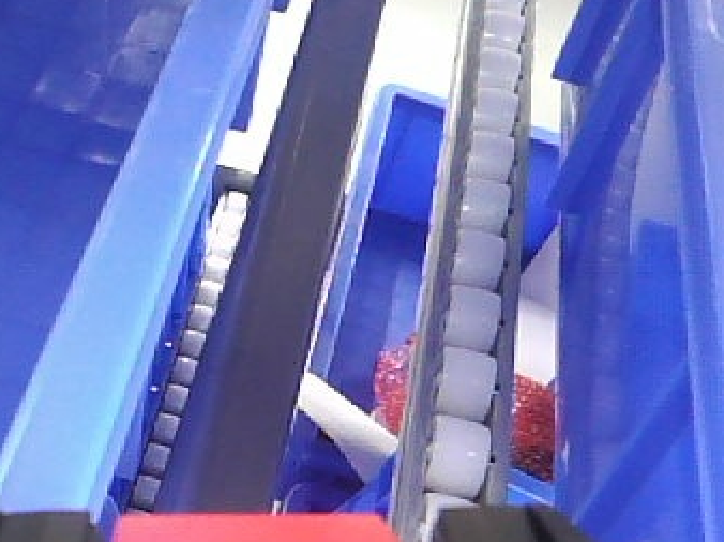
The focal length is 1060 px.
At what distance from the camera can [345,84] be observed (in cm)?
52.1

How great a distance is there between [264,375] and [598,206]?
158 mm

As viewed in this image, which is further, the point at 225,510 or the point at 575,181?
the point at 575,181

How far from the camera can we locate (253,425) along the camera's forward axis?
0.379 metres

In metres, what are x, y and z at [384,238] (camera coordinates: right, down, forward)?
(0.027, -0.037, 1.245)

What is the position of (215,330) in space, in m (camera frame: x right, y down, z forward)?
(-0.056, 0.023, 0.404)

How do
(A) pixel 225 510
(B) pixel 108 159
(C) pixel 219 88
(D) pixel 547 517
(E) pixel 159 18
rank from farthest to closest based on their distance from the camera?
(E) pixel 159 18, (B) pixel 108 159, (A) pixel 225 510, (C) pixel 219 88, (D) pixel 547 517

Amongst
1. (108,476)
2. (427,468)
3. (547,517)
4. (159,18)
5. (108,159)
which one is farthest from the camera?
(159,18)

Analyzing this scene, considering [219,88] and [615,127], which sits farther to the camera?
[615,127]

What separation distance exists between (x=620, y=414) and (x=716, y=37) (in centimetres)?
12.0

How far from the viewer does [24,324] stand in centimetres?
40.9

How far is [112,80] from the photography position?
0.513 meters

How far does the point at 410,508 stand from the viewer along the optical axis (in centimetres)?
41.6

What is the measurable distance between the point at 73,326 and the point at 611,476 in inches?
7.02

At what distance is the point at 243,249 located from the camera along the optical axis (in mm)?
435

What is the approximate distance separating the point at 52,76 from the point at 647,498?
0.344 metres

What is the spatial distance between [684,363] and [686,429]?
0.065 feet

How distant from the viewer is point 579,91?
56.0cm

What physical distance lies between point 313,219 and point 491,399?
4.19 inches

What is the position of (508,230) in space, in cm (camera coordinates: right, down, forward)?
(7.1, -2.0, 52.4)

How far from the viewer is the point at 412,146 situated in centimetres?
120.2

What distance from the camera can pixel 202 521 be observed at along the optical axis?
0.370ft

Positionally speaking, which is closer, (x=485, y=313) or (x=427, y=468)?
(x=427, y=468)
